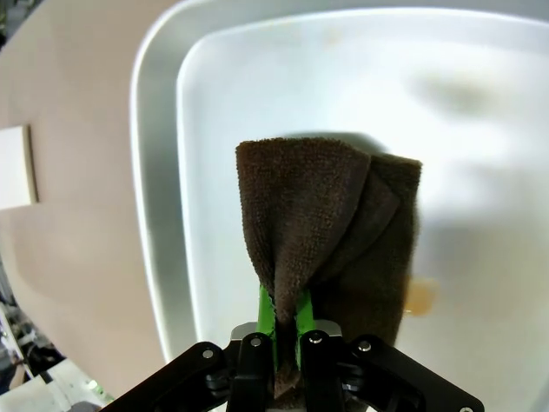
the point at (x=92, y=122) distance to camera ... 24.0 centimeters
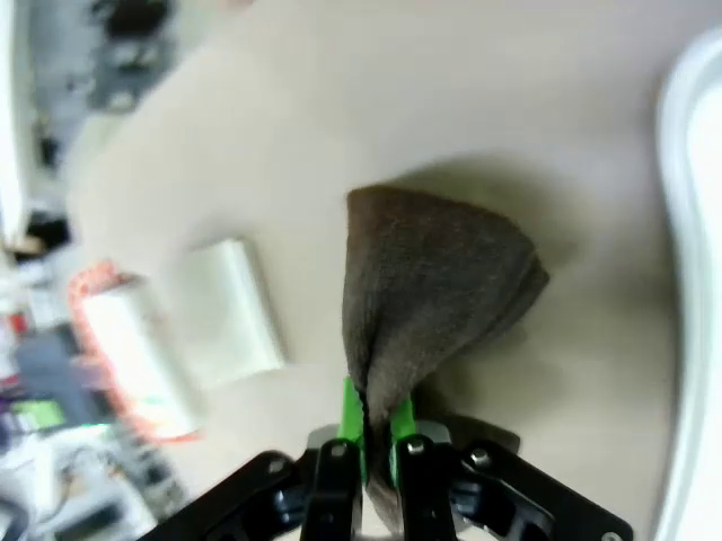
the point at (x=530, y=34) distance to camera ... 15.6 centimeters
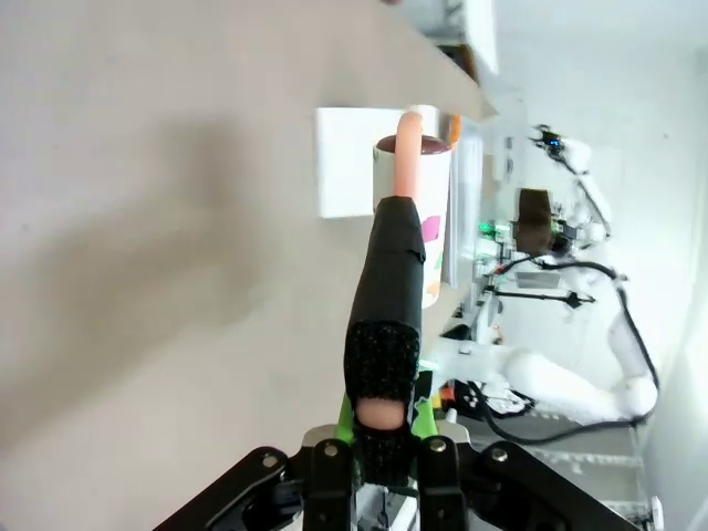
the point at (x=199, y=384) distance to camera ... 25.4 centimeters
